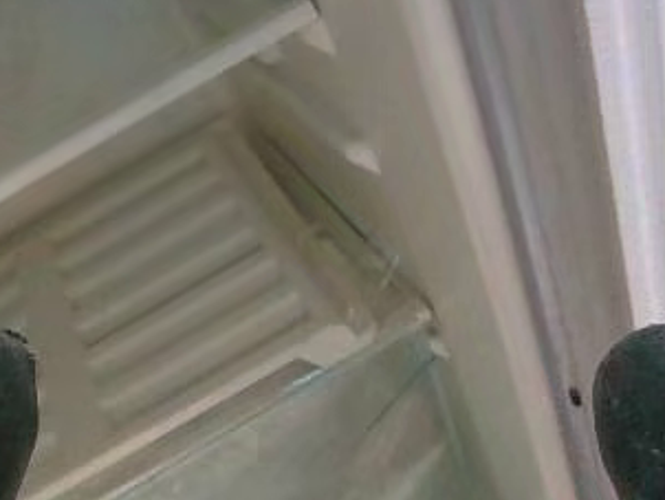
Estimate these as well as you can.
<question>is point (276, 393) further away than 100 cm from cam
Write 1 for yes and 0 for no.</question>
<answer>0</answer>
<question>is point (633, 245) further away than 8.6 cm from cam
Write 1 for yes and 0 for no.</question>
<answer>1</answer>
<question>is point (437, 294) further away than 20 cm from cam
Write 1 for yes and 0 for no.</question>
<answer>1</answer>
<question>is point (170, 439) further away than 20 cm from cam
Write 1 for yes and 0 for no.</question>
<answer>1</answer>
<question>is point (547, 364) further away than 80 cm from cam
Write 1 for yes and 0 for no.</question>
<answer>0</answer>
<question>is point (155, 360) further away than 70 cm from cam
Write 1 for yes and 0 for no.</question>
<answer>0</answer>
